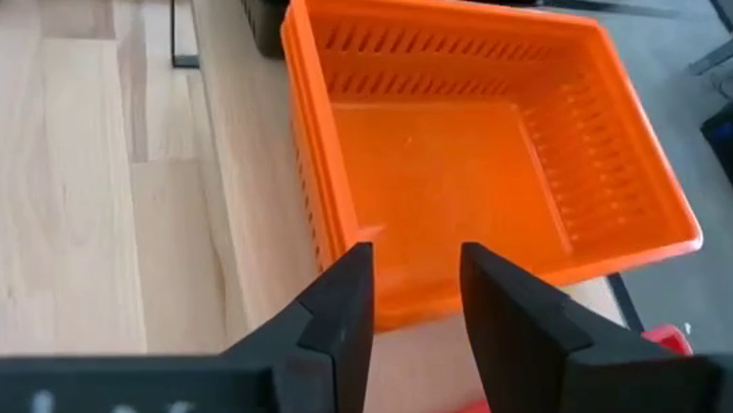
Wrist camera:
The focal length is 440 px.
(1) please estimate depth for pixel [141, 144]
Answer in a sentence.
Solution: The camera is separated from pixel [141, 144] by 0.325 m.
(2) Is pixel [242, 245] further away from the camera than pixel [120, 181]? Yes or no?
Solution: no
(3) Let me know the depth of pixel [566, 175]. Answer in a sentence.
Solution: In camera coordinates, pixel [566, 175] has a depth of 0.235 m.
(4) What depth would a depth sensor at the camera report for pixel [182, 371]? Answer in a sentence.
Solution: In camera coordinates, pixel [182, 371] has a depth of 0.034 m.
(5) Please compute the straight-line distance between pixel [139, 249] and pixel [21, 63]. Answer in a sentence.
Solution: The distance separating pixel [139, 249] and pixel [21, 63] is roughly 0.162 m.
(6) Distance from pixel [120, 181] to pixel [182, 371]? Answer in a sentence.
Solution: distance from pixel [182, 371] to pixel [120, 181] is roughly 0.321 m
